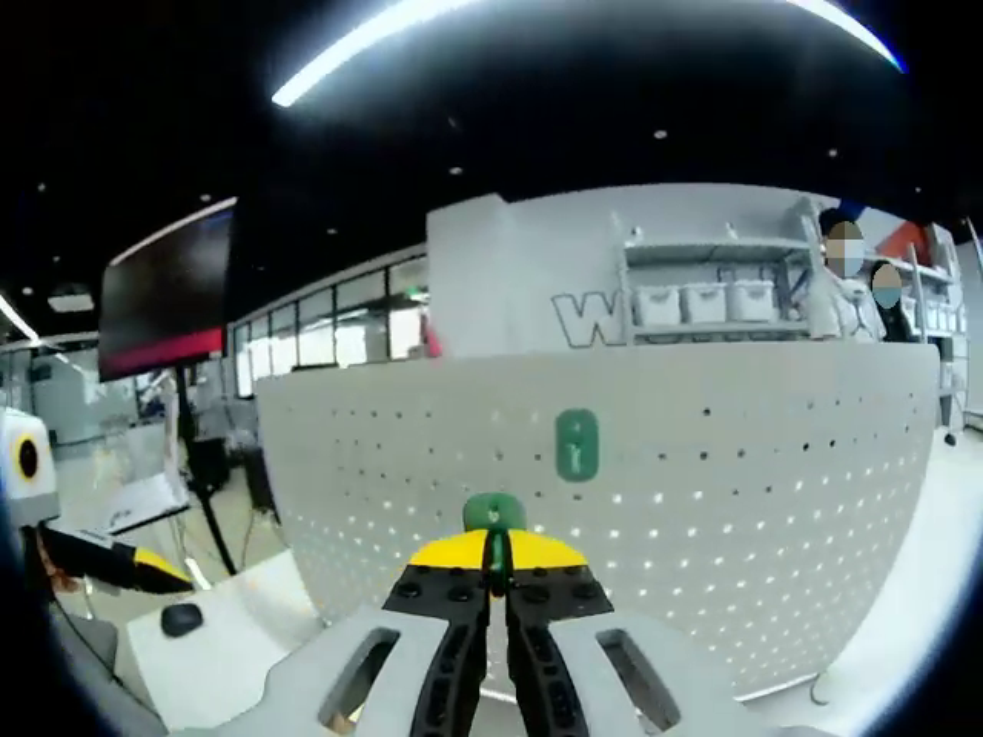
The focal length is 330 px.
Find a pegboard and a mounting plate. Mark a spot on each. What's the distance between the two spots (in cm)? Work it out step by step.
Pegboard: at (738, 505), depth ≈ 15.1 cm
Mounting plate: at (576, 447), depth ≈ 18.7 cm
Gap in the image plane ≈ 11.0 cm
Depth gap = 18.7 - 15.1 = 3.6 cm
Distance = √(gap in the image plane² + depth gap²) = √(11.0² + 3.6²) = 11.6 cm
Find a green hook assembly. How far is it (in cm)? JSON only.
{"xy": [493, 515], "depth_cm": 12.0}
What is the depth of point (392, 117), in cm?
165.7
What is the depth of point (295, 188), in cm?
218.3
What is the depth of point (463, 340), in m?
2.83
